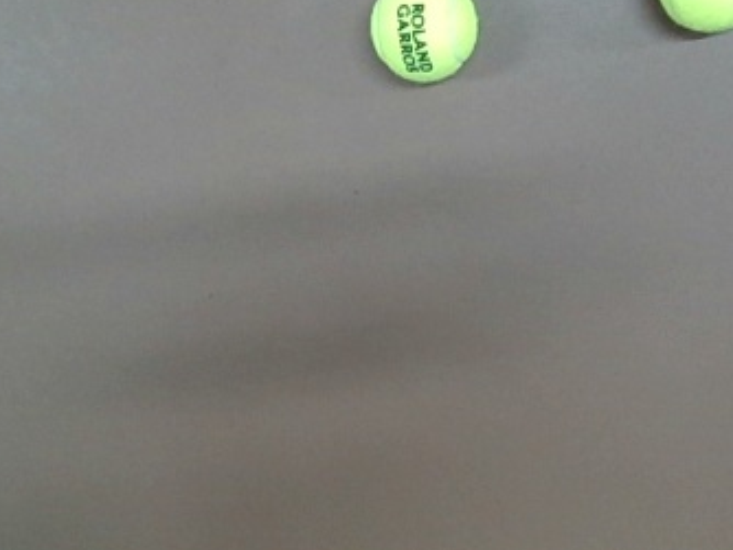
How far does the point at (113, 202) lie from the point of view of this shot? Answer in mm. Just the number. 637
is the camera less than 1000 mm away from the point at (440, 356) Yes.
How far does the camera sit from the point at (183, 250)? Answer in mm. Just the number. 638
I'd like to know the distance between the point at (440, 356) and the point at (183, 250). Answer in mm. Just the number. 205
I want to know how far the point at (569, 147) is from the camera. Answer in mm. Just the number. 575
